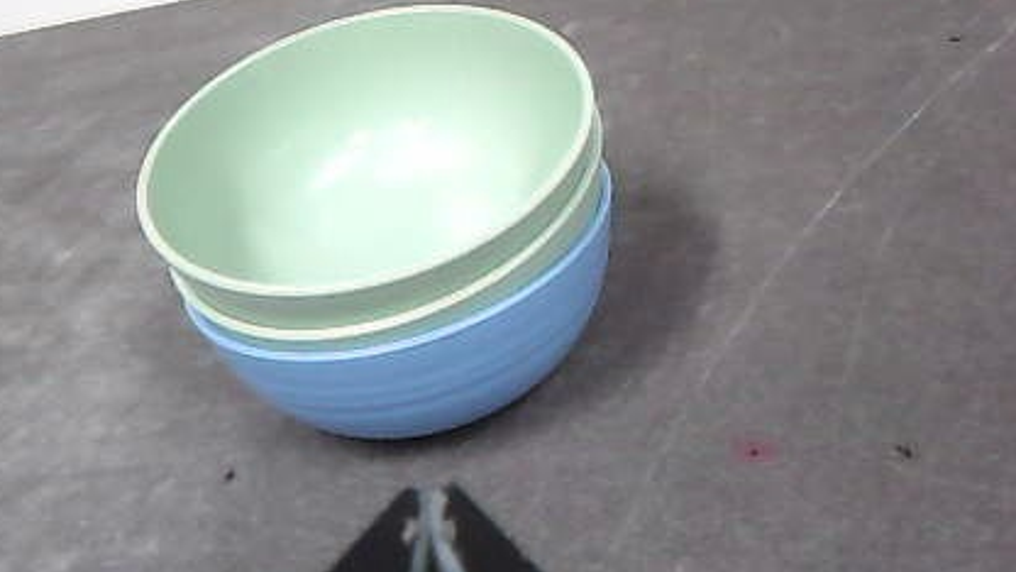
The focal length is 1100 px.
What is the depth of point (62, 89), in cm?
70.6
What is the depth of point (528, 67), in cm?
33.7
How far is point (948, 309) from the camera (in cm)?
32.5
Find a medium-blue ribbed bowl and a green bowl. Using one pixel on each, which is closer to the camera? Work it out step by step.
Medium-blue ribbed bowl: at (438, 380), depth ≈ 29.4 cm
Green bowl: at (389, 152), depth ≈ 37.7 cm
Depths: 29.4 < 37.7
Answer: medium-blue ribbed bowl
